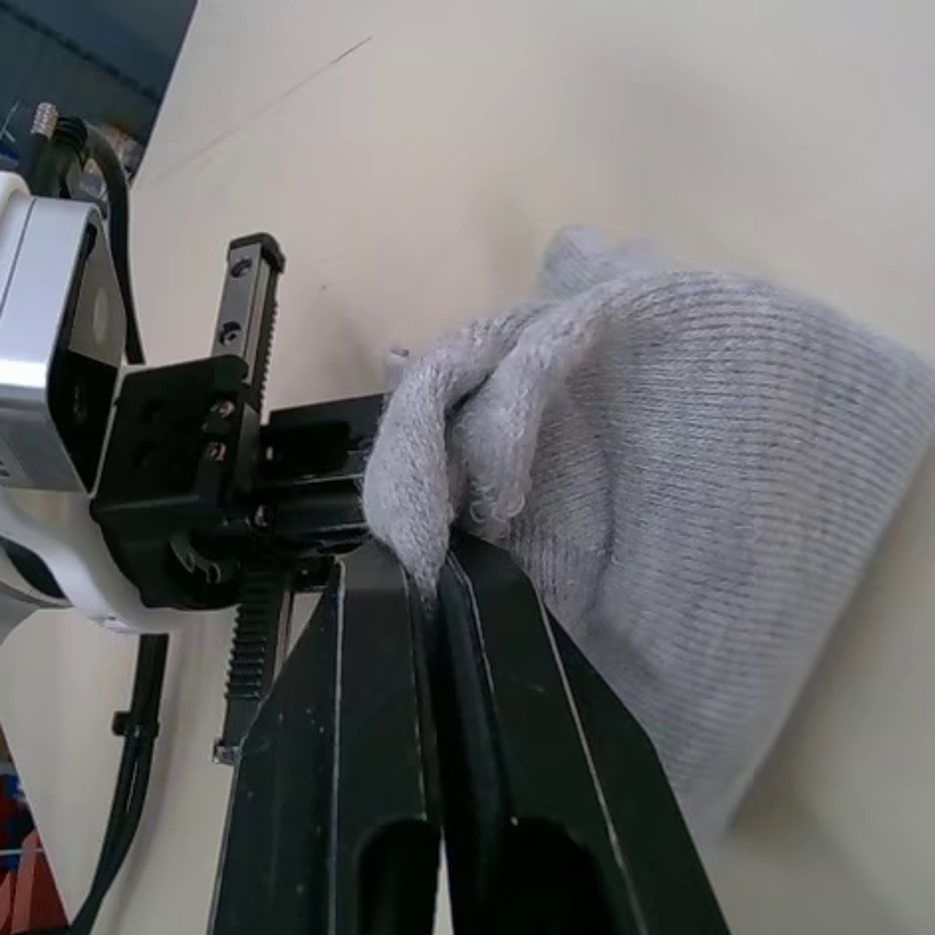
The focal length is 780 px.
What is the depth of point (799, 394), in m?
0.089
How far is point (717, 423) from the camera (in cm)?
9.1
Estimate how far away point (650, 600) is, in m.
0.097
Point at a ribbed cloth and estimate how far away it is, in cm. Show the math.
Pixel: (687, 447)
Opposite edges: (402, 382), (839, 613)
Size in pixels = √((839 − 402)² + (613 − 382)²) = 494 px
Physical size ≈ 6.2 cm
Depth = focal length × physical size ÷ size in pixels = 780 × 6.2 ÷ 494 = 9.8 cm
